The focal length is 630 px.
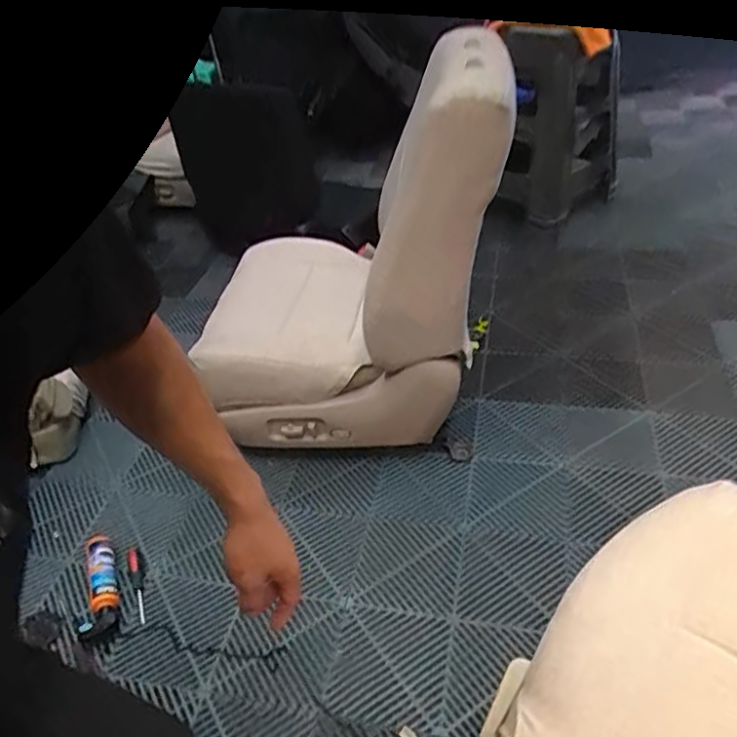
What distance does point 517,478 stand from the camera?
1381 millimetres

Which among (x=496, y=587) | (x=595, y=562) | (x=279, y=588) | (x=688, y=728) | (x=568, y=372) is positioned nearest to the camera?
(x=279, y=588)

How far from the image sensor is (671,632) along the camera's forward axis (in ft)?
2.374

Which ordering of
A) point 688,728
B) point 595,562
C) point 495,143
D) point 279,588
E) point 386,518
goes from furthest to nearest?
point 386,518
point 495,143
point 595,562
point 688,728
point 279,588

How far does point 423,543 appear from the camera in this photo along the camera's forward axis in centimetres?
123.7

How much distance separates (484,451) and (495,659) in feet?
1.666

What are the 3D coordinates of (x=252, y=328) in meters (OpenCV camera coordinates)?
(-0.281, -0.098, 1.529)

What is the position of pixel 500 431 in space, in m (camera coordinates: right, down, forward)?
(0.315, 0.150, 1.501)

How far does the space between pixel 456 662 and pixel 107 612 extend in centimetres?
63.0

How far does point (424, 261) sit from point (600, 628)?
670 millimetres

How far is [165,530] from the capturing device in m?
1.314

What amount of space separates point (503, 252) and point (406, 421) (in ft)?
2.049

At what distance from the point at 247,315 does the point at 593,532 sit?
3.017ft

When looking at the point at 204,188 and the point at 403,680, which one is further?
the point at 204,188

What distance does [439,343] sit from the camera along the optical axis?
1.222 m

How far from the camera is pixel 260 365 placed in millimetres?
1459

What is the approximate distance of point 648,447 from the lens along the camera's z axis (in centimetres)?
140.0

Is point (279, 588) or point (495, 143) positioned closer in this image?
point (279, 588)

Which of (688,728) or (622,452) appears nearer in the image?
(688,728)

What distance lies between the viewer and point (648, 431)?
142.6cm

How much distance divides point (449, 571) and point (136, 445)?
0.771 metres

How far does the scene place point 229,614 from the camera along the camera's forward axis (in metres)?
1.153

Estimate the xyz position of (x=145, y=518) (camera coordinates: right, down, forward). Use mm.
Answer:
(-472, 317, 1331)
